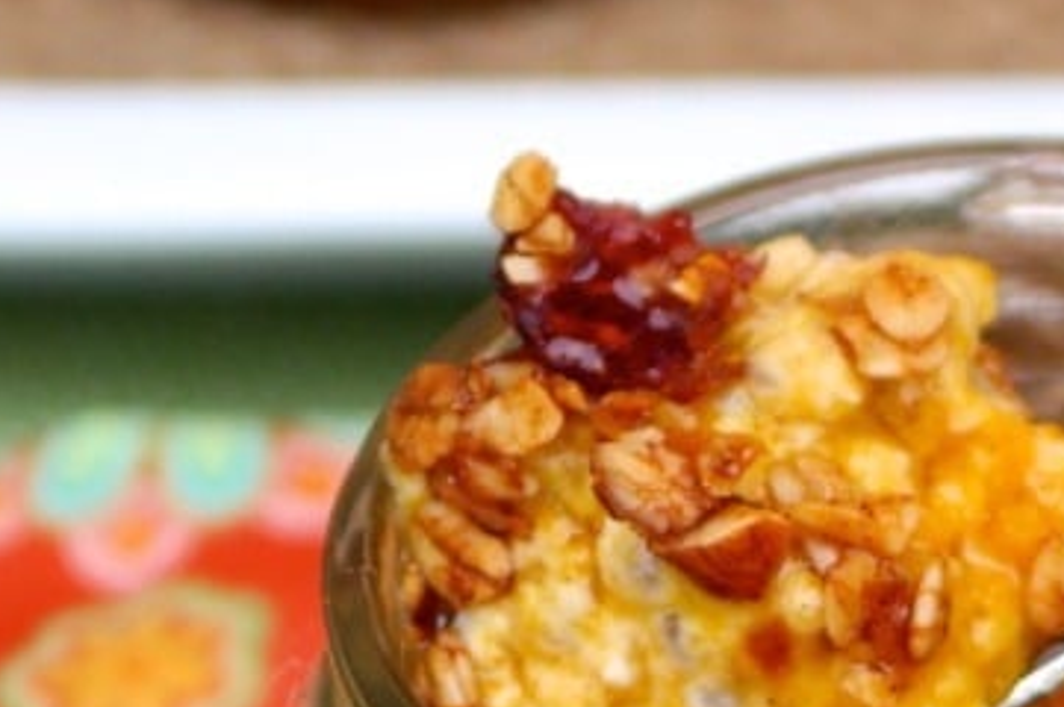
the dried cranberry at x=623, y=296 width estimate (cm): 1
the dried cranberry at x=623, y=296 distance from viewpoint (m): 0.36
